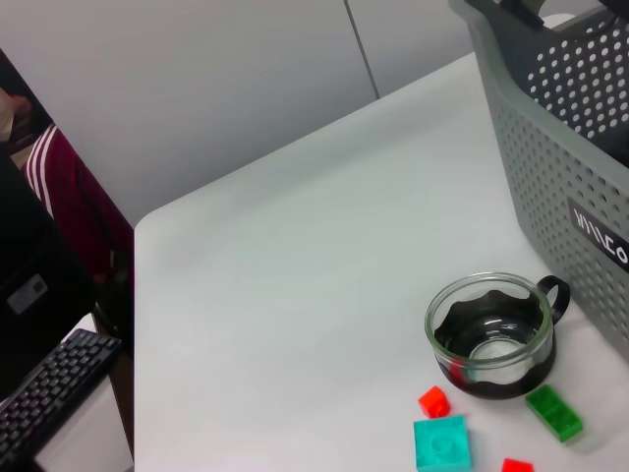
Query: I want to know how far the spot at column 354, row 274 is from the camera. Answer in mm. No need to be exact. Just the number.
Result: 510
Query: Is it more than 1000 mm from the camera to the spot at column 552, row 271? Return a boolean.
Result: false
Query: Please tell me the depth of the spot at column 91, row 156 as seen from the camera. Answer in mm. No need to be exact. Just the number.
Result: 771
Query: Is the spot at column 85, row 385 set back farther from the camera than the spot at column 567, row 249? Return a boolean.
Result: true
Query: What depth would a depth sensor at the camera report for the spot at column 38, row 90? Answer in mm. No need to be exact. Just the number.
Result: 710
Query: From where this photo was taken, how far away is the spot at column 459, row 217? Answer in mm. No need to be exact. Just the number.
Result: 513
